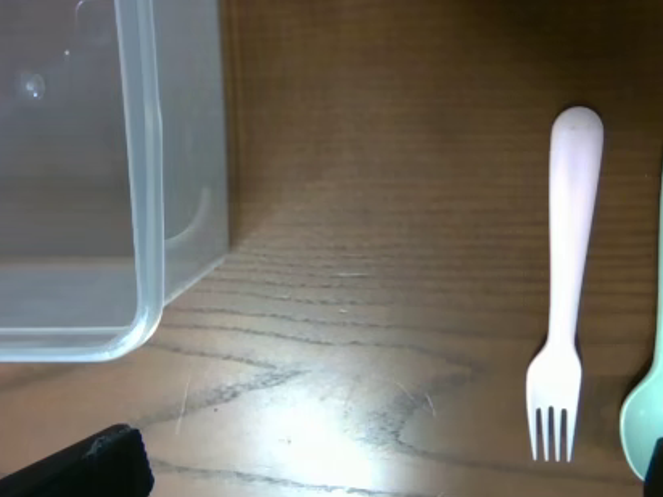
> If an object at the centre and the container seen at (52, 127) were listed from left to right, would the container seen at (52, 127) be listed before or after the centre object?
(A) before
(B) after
A
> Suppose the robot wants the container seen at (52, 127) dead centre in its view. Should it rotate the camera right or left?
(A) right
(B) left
B
